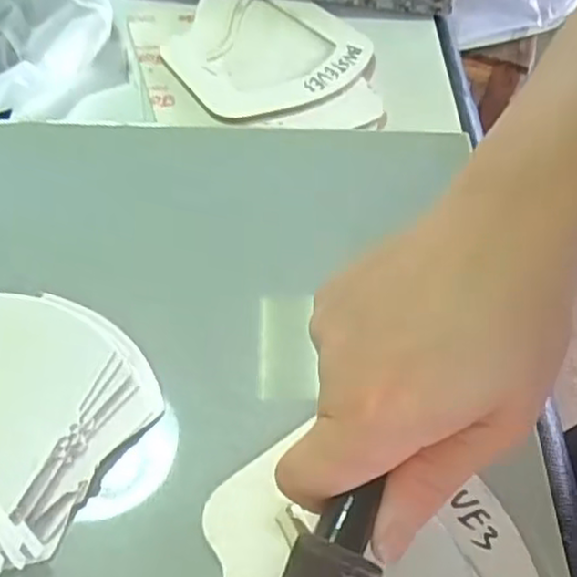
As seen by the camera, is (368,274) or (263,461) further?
(263,461)

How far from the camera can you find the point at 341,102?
443mm

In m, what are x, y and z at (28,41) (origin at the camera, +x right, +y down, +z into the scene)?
(-0.151, -0.144, 0.450)

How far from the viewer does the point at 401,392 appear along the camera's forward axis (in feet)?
0.638

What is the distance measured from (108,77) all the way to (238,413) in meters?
0.266

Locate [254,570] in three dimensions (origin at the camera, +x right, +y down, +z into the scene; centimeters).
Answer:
(-1.1, 9.7, 24.1)

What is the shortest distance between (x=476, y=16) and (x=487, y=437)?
0.800m

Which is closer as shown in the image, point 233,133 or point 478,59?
point 233,133

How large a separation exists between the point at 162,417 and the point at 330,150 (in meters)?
0.172

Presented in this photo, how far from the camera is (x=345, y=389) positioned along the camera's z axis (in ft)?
0.674

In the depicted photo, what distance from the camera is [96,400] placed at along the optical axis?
274mm

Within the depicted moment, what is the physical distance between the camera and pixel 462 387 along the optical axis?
0.639 feet

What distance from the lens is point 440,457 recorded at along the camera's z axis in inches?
8.06

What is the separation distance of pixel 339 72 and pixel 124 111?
132 mm

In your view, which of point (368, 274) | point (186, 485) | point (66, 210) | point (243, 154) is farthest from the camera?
point (243, 154)

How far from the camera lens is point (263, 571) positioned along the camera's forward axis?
0.787 feet

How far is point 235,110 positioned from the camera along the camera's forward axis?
42.9 centimetres

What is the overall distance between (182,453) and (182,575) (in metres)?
0.046

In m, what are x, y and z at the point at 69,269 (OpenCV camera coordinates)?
(-0.095, -0.008, 0.327)

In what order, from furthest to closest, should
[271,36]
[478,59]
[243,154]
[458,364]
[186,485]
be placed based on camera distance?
[478,59]
[271,36]
[243,154]
[186,485]
[458,364]

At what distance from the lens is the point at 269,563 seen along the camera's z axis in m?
0.242

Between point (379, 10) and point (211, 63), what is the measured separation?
139 millimetres

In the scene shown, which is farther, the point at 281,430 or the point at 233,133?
the point at 233,133
